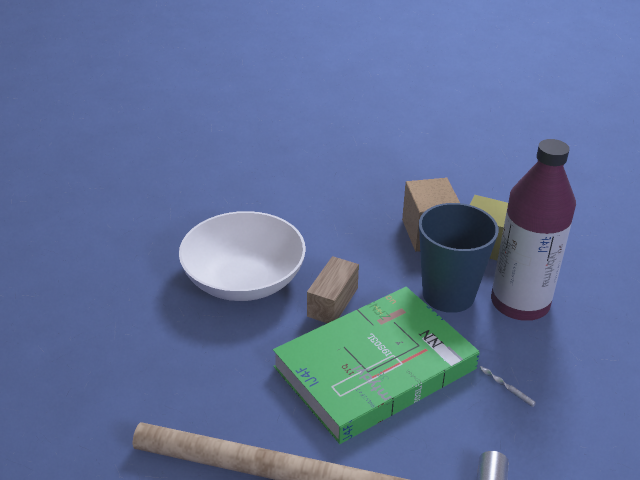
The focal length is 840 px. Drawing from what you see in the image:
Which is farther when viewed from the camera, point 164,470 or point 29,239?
point 29,239

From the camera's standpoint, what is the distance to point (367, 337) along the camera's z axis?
0.87 meters

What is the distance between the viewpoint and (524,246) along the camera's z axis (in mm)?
871

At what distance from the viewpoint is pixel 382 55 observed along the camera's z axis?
4.717ft

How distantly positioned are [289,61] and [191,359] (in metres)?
0.69

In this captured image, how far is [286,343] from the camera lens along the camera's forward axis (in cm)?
86.3

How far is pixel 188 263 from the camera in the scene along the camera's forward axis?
3.149 feet

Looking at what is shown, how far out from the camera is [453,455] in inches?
30.99

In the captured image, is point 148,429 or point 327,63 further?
point 327,63

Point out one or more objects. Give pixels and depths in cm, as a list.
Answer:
- bowl [242, 255]: 100.6 cm

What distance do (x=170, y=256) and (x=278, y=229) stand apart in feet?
0.44

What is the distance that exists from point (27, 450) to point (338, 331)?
0.32 m

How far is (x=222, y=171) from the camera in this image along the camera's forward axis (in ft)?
3.79

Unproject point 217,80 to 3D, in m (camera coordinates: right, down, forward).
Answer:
(-0.167, -0.259, 1.361)

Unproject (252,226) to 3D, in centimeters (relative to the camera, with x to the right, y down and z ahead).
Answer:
(-8.2, -1.6, 101.3)

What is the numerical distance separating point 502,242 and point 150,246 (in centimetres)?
42.2

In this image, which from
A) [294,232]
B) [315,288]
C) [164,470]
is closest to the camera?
[164,470]

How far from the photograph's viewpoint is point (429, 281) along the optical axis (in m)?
0.92
